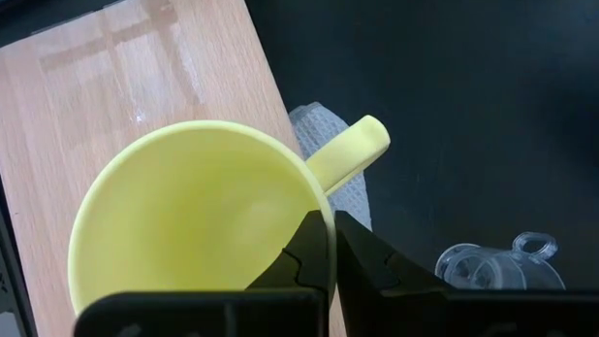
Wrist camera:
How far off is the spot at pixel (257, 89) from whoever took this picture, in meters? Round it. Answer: approximately 0.21 m
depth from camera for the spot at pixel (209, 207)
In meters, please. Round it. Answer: approximately 0.14 m
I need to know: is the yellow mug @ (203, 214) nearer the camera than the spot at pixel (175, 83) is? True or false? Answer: true
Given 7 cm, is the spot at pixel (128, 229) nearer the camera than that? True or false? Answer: false
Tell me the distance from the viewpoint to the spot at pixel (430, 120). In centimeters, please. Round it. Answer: approximately 34 cm
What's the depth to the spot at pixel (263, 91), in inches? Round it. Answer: approximately 8 in
